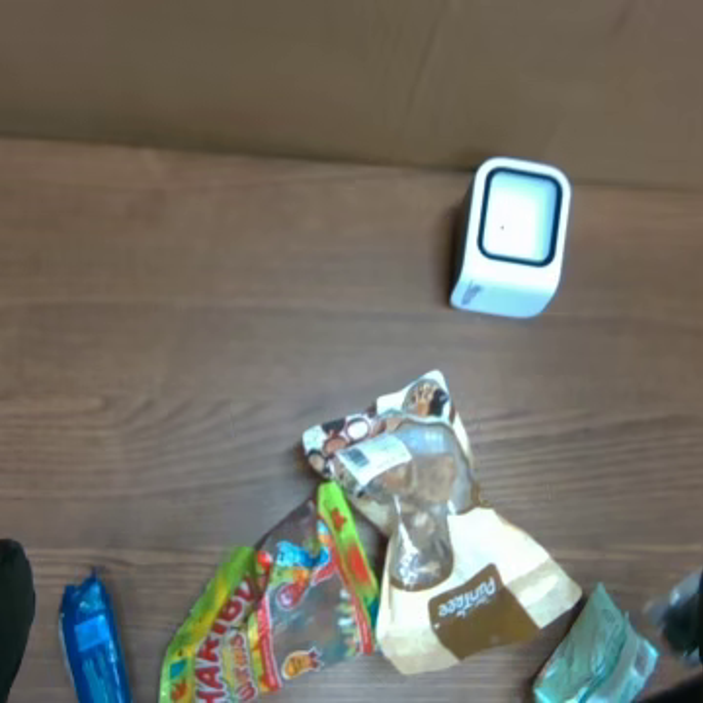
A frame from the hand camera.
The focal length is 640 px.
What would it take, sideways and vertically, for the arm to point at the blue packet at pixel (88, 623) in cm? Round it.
left by 19 cm, down by 29 cm
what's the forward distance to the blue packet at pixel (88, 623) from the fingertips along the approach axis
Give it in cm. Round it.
24 cm
